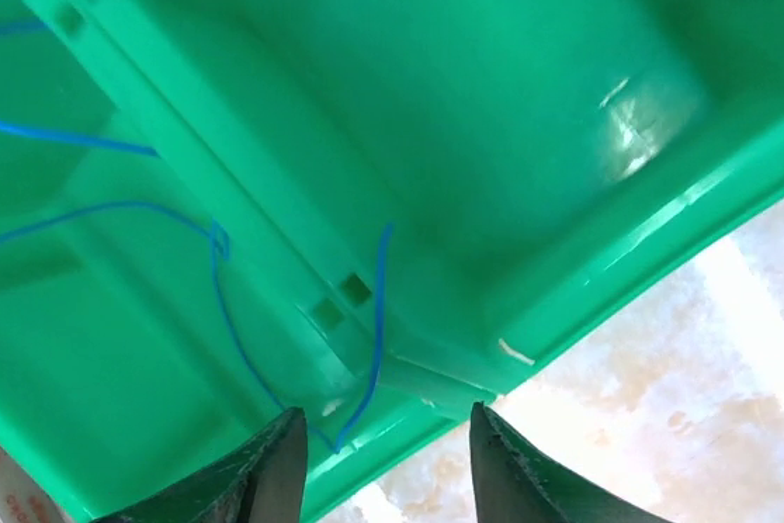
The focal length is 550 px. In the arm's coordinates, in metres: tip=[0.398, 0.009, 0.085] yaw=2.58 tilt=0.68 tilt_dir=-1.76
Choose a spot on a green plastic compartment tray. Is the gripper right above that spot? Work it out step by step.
Green plastic compartment tray: pixel (551, 153)
Where the gripper would land: (413, 386)
Offset right in the picture ≈ 0.036 m
Offset up in the picture ≈ 0.072 m
Picture right, in the arm's axes = (cos(yaw), sin(yaw)) = (cos(2.58), sin(2.58)) = (-0.846, 0.533)
Picture up, in the arm's axes = (-sin(yaw), cos(yaw)) = (-0.533, -0.846)
Move = offset right × picture right + offset up × picture up = 0.036 × (-0.846, 0.533) + 0.072 × (-0.533, -0.846) = (-0.069, -0.042) m
Target = tip + move = (0.398, 0.009) + (-0.069, -0.042) = (0.329, -0.033) m
Distance to move = √((-0.069)² + (-0.042)²) = 0.081 m
Lined up (within 0.02 m)? 0.081 ≥ 0.02, so no
